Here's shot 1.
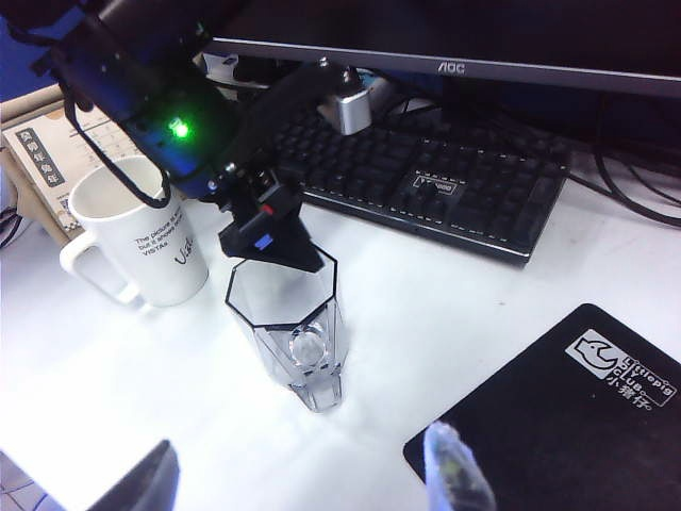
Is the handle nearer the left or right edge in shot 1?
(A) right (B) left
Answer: (B)
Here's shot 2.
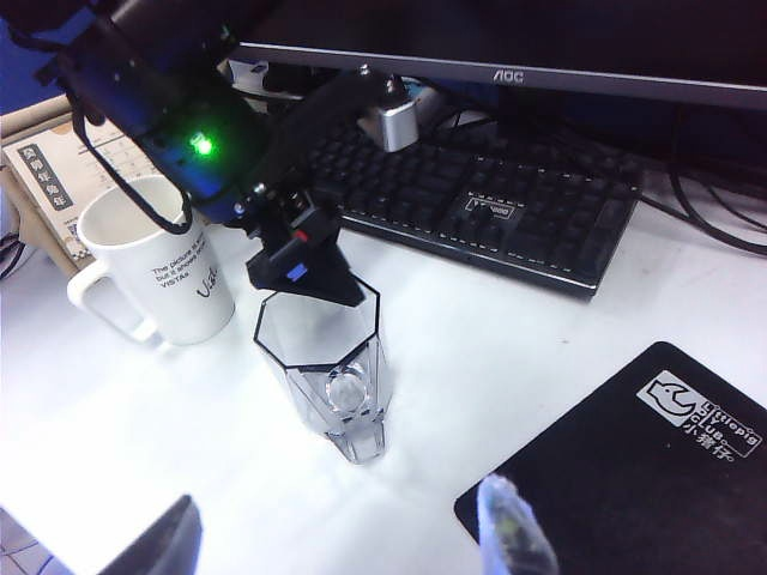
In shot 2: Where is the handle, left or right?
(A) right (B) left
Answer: (B)
